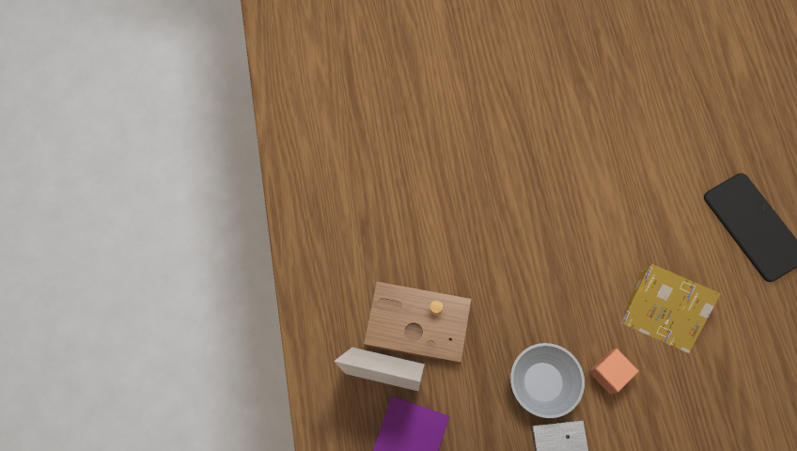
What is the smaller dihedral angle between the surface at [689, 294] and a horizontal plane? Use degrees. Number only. 29
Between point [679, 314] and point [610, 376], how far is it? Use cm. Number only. 13.8
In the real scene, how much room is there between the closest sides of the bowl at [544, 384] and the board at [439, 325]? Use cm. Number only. 6.8
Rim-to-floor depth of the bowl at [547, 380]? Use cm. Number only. 3.1
